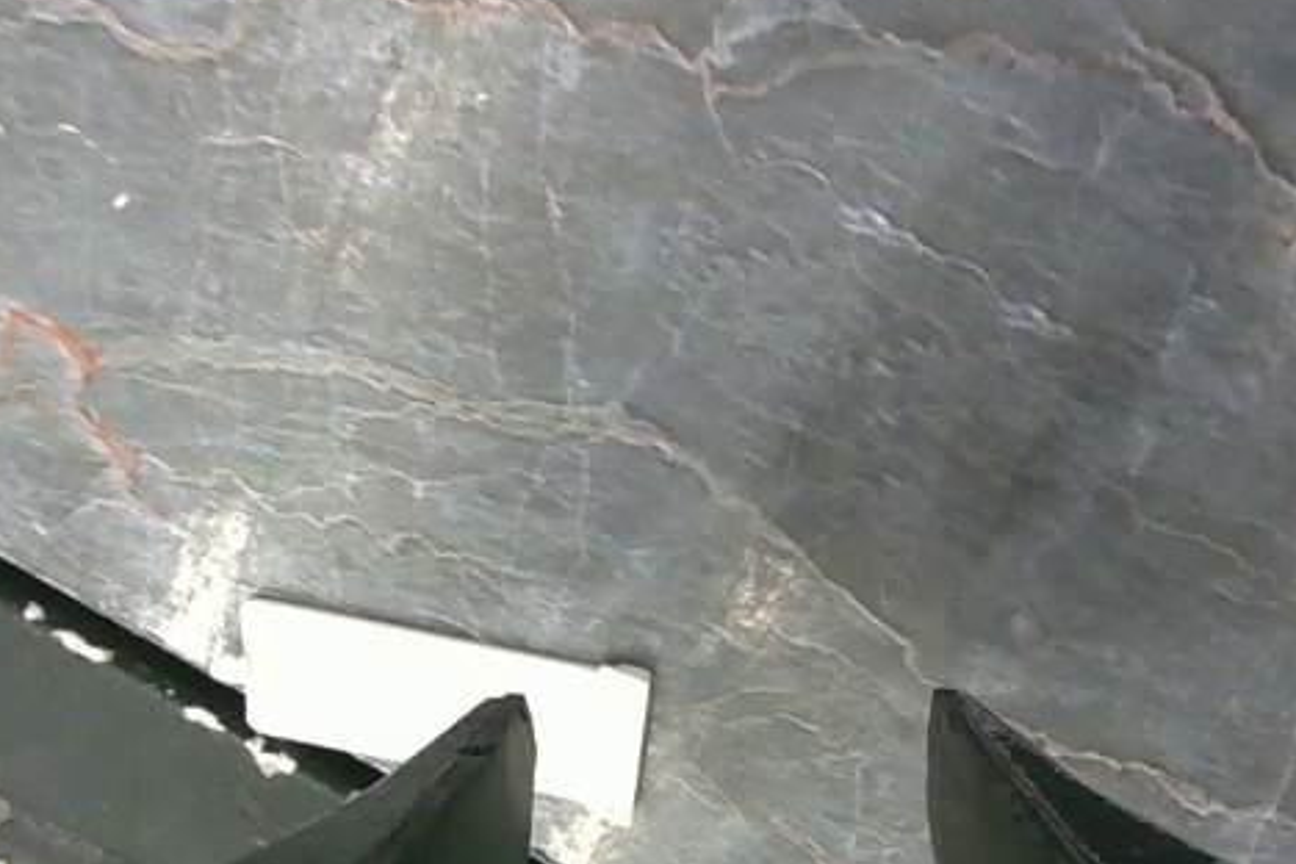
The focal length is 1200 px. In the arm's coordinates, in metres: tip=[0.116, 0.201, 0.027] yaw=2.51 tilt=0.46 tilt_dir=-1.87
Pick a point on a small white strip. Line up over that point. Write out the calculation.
Small white strip: pixel (358, 682)
Where the gripper would land: (751, 644)
Error right in the image ≈ -0.060 m
Error up in the image ≈ -0.010 m
Image right, in the arm's axes = (cos(yaw), sin(yaw)) = (cos(2.51), sin(2.51)) = (-0.807, 0.590)
Image up, in the arm's axes = (-sin(yaw), cos(yaw)) = (-0.590, -0.807)
Move = error right × image right + error up × image up = -0.060 × (-0.807, 0.590) + (-0.010) × (-0.590, -0.807) = (0.054, -0.027) m
Target = tip + move = (0.116, 0.201) + (0.054, -0.027) = (0.170, 0.174) m
Distance to move = √(0.054² + (-0.027)²) = 0.060 m
Lined up before the move (within 0.02 m)? 0.060 ≥ 0.02, so no
